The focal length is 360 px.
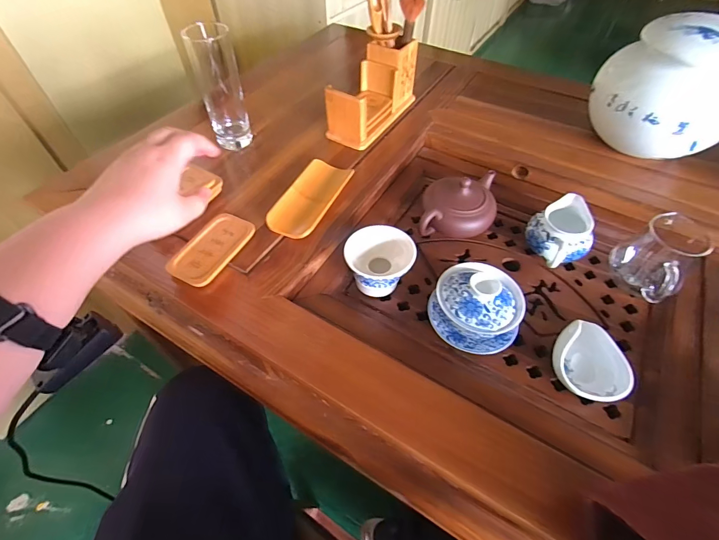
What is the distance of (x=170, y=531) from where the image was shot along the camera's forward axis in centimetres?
42.5

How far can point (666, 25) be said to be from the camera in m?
0.49

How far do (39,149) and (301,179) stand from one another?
0.71 metres

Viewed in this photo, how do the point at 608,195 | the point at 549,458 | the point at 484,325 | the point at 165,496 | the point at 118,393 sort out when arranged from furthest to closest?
the point at 118,393 > the point at 608,195 > the point at 165,496 > the point at 484,325 > the point at 549,458

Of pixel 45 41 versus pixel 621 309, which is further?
pixel 45 41

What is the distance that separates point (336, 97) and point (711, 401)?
588mm

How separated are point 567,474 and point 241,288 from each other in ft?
1.19

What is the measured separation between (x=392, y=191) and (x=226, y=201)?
25.2cm

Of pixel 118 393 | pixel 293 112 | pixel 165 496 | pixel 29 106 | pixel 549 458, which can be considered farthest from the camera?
pixel 118 393

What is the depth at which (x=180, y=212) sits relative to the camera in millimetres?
363

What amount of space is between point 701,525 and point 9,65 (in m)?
1.18

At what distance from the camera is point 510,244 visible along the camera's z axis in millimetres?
521

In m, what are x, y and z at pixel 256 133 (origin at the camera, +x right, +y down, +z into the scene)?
(-0.176, -0.232, 0.615)

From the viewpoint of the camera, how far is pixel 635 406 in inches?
15.15

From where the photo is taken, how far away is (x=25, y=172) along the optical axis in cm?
80.9

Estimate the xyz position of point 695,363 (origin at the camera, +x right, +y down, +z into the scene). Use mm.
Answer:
(375, 104, 403)

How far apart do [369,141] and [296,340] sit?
0.37 metres

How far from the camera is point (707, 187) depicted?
58.5 cm

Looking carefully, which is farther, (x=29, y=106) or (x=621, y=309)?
(x=29, y=106)

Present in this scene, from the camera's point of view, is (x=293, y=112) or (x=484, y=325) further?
(x=293, y=112)

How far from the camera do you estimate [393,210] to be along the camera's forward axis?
0.56m

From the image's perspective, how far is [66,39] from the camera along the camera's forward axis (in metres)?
0.80

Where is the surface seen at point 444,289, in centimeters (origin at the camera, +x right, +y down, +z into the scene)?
(9.5, 2.2, 40.4)
